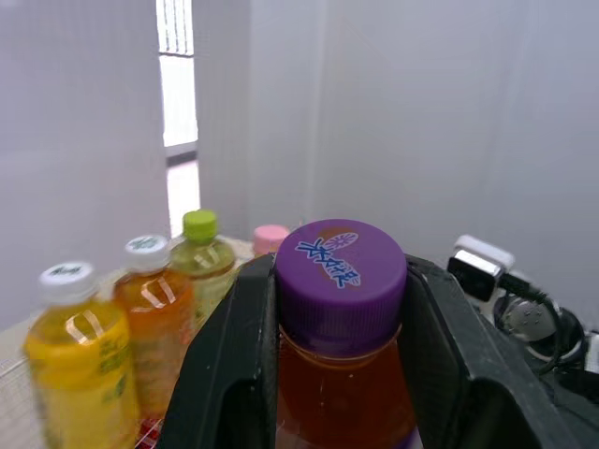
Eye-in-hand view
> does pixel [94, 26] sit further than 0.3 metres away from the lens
Yes.
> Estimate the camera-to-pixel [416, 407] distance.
Approx. 0.077 metres.
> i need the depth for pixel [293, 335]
Approx. 0.084 metres.
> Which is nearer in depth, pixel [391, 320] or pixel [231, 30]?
Pixel [391, 320].
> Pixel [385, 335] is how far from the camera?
Approx. 0.081 metres.
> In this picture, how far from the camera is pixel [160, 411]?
Approx. 0.330 metres.
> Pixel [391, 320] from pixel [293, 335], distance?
Approx. 0.022 metres.
